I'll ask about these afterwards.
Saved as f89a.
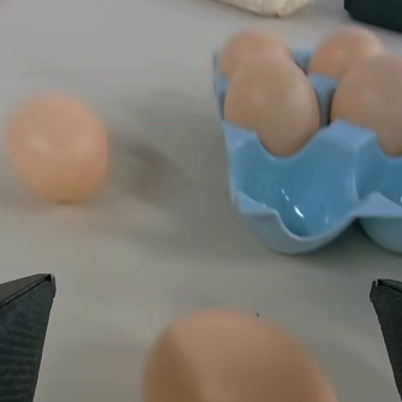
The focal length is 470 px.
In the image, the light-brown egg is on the right.
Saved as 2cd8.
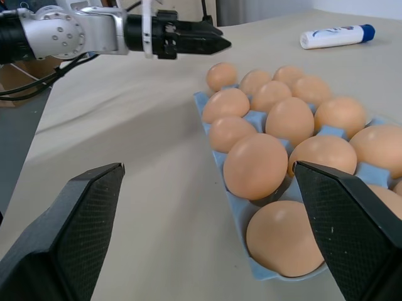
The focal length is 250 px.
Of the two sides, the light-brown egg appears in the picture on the right.
